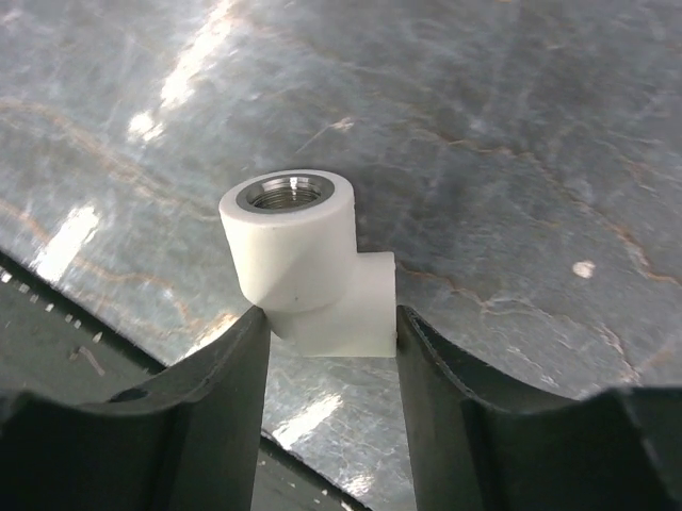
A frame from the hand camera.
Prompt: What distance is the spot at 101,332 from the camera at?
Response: 0.171 m

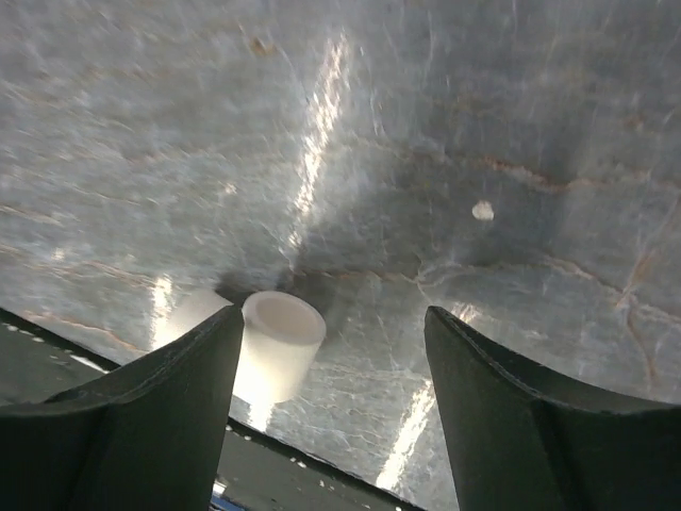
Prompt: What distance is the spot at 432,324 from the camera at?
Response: 0.136 m

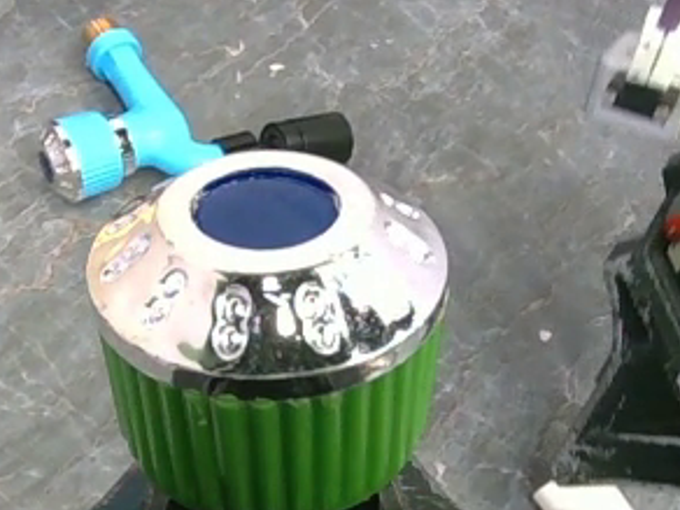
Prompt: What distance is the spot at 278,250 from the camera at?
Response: 0.089 m

